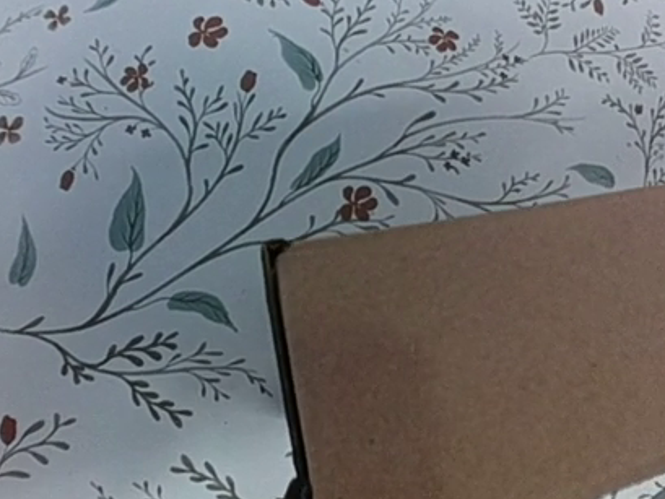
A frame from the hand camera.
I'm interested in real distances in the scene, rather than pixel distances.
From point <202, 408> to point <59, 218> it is 0.09 m.
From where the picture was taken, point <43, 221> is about 0.19 m away.
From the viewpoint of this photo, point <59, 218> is 0.20 m away.
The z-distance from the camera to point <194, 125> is 0.21 m.
